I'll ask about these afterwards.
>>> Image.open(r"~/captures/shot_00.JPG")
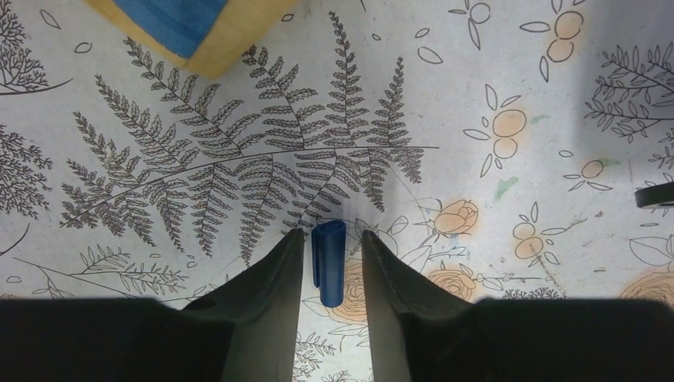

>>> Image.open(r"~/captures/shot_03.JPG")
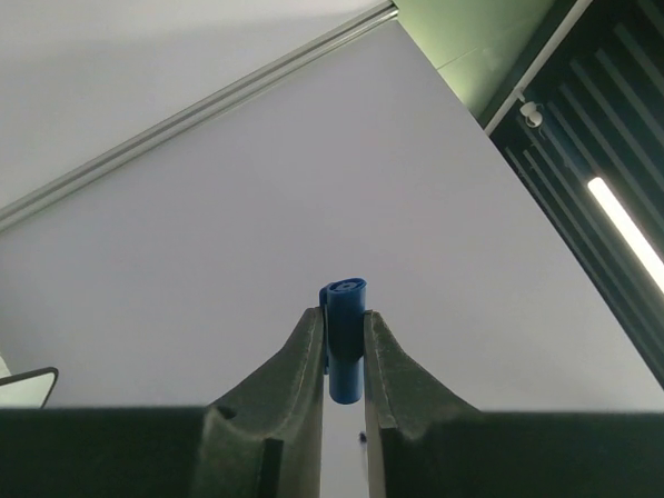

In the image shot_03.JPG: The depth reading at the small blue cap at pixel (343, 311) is 14.1 centimeters.
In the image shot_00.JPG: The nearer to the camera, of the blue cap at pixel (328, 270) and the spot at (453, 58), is the spot at (453, 58).
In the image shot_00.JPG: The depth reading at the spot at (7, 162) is 13.6 centimeters.
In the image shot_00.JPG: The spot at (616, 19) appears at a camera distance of 11.6 centimeters.
